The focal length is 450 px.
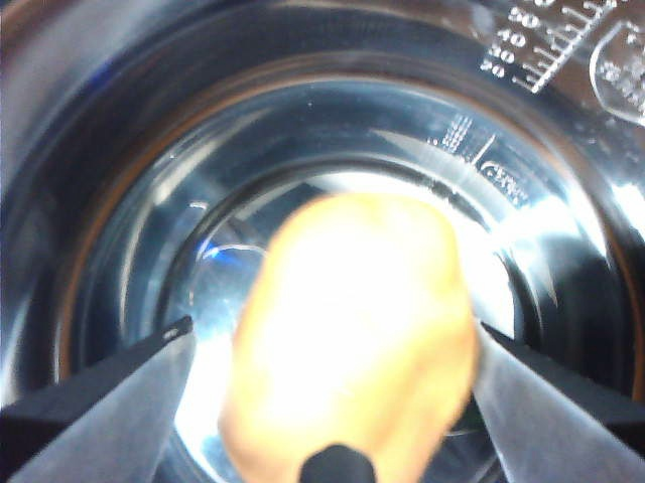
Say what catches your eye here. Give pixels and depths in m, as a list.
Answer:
- potato [353, 343]: 0.094 m

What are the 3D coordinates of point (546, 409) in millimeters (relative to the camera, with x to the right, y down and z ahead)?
(40, 31, 84)

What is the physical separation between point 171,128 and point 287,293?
0.249 feet

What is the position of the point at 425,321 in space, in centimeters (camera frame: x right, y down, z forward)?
(2.0, 1.7, 9.7)

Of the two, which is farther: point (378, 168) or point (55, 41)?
point (378, 168)

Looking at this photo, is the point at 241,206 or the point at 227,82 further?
the point at 241,206

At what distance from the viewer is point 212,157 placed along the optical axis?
6.16 inches

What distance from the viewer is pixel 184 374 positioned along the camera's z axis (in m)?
0.111

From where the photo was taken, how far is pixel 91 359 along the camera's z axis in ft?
0.503

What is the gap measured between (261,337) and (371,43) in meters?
0.080

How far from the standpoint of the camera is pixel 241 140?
15.5 centimetres

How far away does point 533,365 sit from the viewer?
0.315ft

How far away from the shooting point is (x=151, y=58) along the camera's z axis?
0.389ft

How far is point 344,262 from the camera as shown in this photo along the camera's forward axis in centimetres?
9.8

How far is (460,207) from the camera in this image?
0.168 metres

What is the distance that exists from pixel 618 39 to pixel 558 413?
2.94 inches

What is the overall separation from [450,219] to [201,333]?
0.327ft

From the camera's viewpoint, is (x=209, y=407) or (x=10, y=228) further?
(x=209, y=407)
